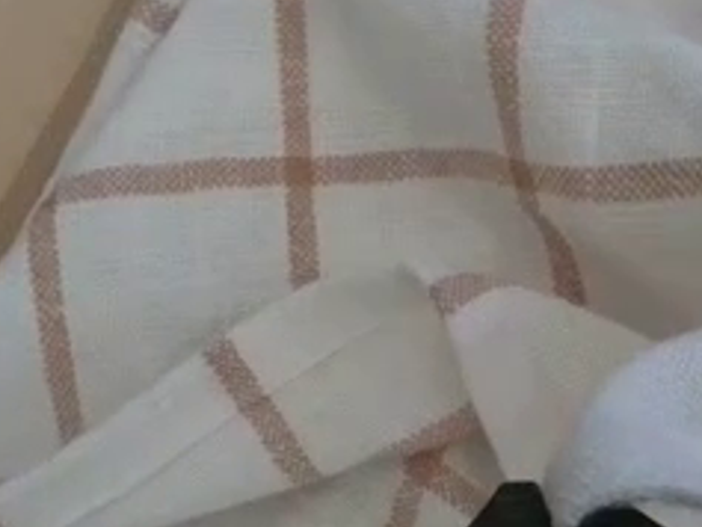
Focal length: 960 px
please estimate depth for pixel <567, 267>
(a) 12.9in
(b) 7.7in
=> (b) 7.7in
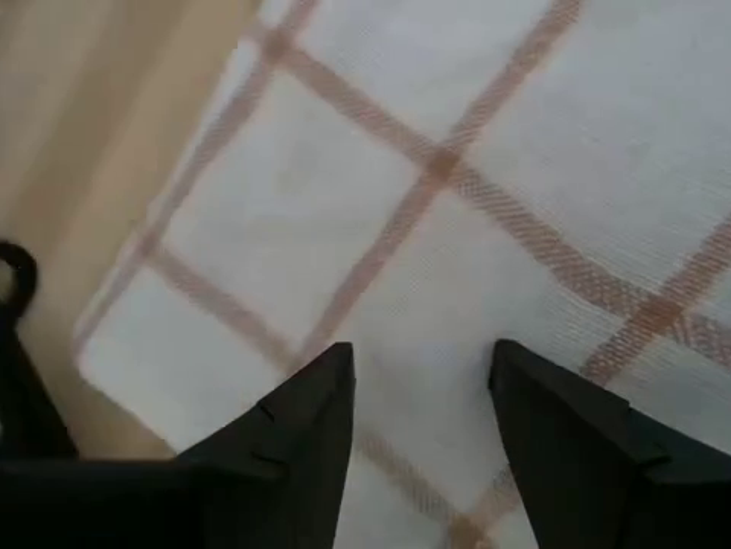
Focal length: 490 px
please estimate depth for pixel <383, 61>
(a) 5.1in
(b) 3.3in
=> (a) 5.1in
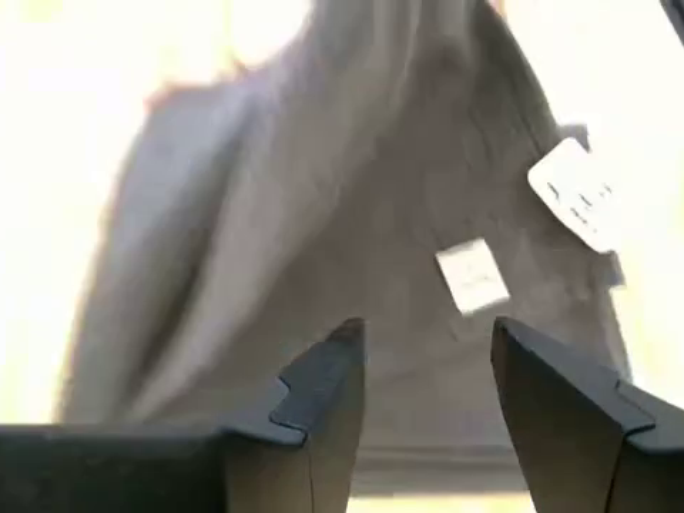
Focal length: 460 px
please estimate depth for pixel <10, 284>
(a) 5.5in
(b) 10.4in
(c) 19.7in
=> (b) 10.4in
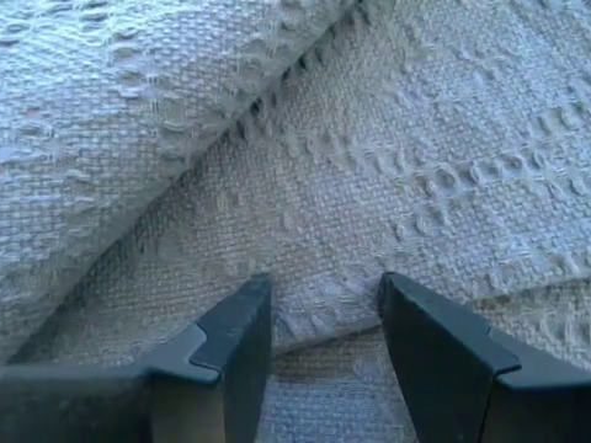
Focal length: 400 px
please estimate depth for pixel <91, 193>
(a) 4.0in
(b) 1.1in
(c) 2.1in
(d) 0.6in
=> (a) 4.0in
